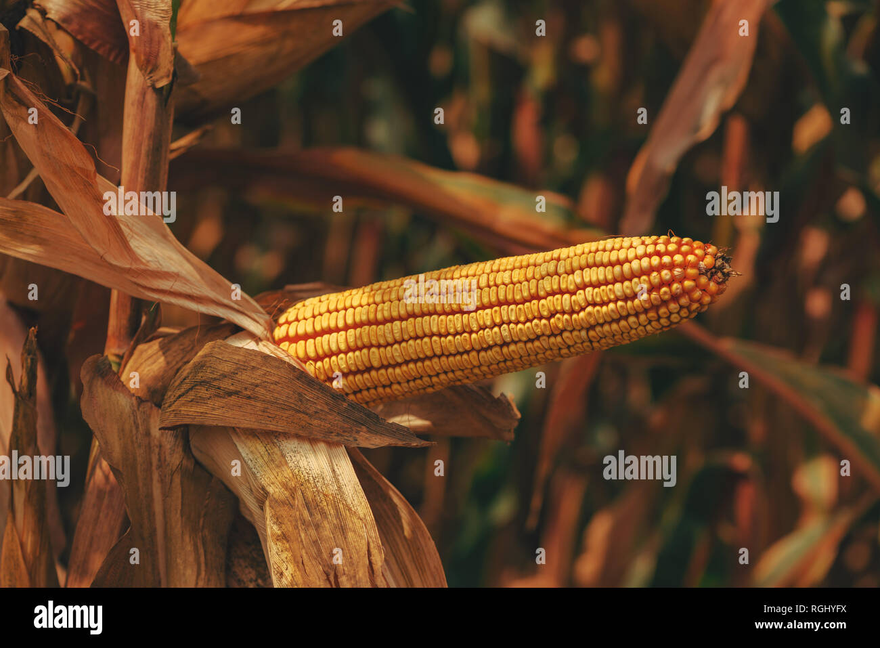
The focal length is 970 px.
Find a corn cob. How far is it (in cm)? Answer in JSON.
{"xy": [500, 313], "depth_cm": 35.4}
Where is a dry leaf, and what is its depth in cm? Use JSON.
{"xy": [387, 187], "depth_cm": 57.1}
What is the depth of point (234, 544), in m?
0.401
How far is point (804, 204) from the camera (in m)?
0.667
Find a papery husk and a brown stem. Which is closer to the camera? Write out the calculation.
Papery husk: pixel (270, 399), depth ≈ 35.6 cm
Brown stem: pixel (125, 313), depth ≈ 41.0 cm
Depths: 35.6 < 41.0
Answer: papery husk
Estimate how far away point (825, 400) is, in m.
0.595
